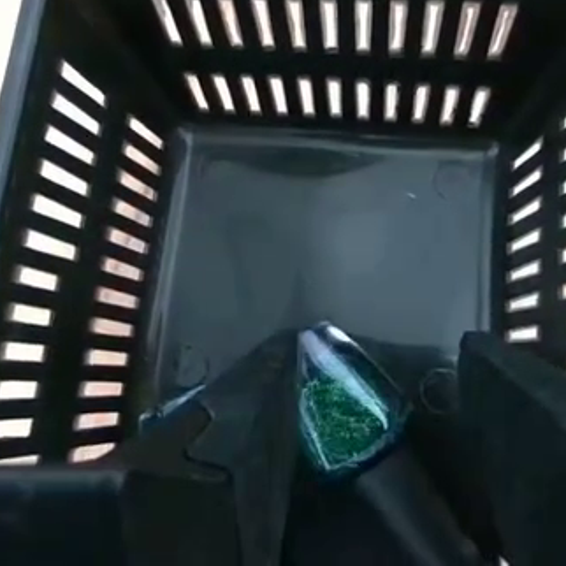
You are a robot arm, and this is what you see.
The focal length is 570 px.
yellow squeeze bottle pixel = not found
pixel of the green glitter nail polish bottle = (345, 406)
